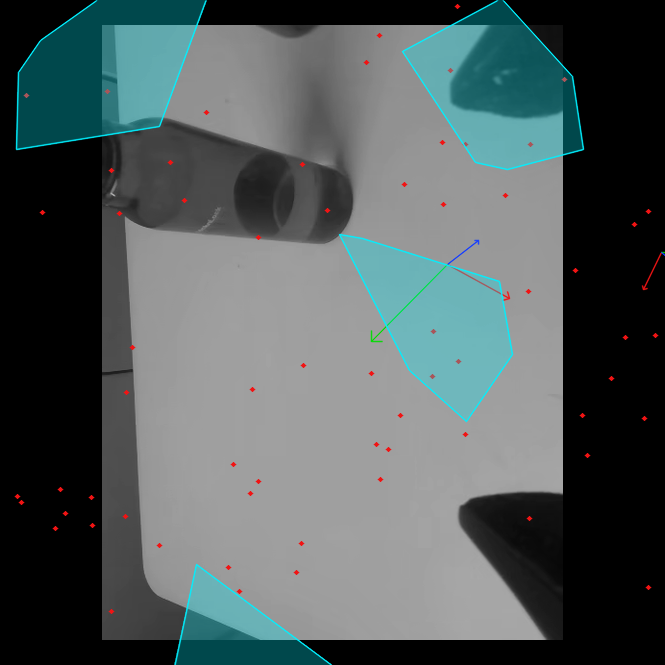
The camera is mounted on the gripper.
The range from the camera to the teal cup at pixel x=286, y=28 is 48 cm.
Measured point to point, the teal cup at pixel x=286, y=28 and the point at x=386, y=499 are 38 cm apart.
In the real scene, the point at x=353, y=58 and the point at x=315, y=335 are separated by 22 cm, point to point.
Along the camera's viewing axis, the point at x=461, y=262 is 40 cm out.
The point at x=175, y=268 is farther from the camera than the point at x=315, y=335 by 12 cm.
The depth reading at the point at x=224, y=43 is 55 cm.
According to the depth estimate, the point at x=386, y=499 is 44 cm from the camera.
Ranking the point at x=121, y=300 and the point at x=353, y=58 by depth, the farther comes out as the point at x=121, y=300.
